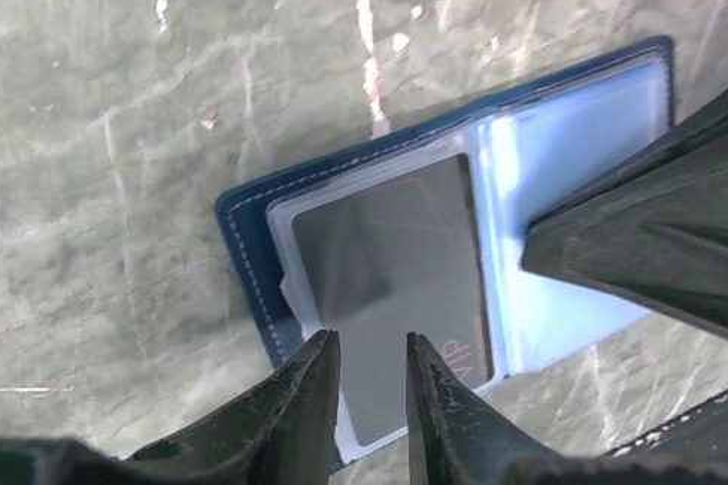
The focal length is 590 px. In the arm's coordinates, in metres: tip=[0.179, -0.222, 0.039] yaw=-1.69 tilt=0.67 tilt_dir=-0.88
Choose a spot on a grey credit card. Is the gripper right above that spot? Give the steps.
Grey credit card: at (388, 249)
Where the gripper would land: (355, 307)
Offset right in the picture ≈ 0.011 m
Offset up in the picture ≈ 0.016 m
Picture right, in the arm's axes = (cos(yaw), sin(yaw)) = (cos(-1.69), sin(-1.69)) = (-0.119, -0.993)
Picture up, in the arm's axes = (-sin(yaw), cos(yaw)) = (0.993, -0.119)
Move = offset right · picture right + offset up · picture up = 0.011 · (-0.119, -0.993) + 0.016 · (0.993, -0.119) = (0.015, -0.013) m
Target = tip + move = (0.179, -0.222) + (0.015, -0.013) = (0.194, -0.235) m
Distance to move = √(0.015² + (-0.013)²) = 0.01985 m
Lined up (within 0.02 m)? 0.01985 < 0.02, so yes
